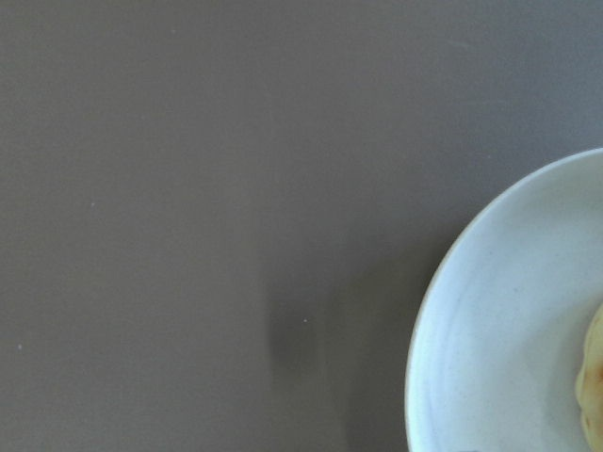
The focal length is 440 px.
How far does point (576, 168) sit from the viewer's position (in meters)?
0.179

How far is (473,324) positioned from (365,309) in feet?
0.151

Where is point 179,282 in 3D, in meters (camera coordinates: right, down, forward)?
(-0.054, 0.024, 0.192)

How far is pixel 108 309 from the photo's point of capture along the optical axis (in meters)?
0.190

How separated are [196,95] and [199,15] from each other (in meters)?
0.038

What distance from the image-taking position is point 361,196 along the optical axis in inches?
7.84

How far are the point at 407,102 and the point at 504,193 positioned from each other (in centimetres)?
6.0

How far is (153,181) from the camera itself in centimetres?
19.4

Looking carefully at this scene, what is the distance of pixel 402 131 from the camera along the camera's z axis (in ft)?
0.663

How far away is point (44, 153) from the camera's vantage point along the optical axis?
19.2 centimetres

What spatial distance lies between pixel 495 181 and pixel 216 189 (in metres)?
0.128

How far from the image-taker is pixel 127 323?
7.47 inches

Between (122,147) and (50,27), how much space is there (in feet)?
0.210

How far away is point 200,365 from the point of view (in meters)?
0.190

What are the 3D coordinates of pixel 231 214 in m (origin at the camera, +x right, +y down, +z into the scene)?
(-0.031, -0.006, 0.195)

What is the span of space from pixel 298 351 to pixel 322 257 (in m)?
0.043

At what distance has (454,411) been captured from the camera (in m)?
0.183

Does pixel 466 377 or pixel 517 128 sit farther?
pixel 517 128

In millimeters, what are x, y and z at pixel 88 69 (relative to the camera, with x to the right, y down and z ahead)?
(-96, -71, 196)
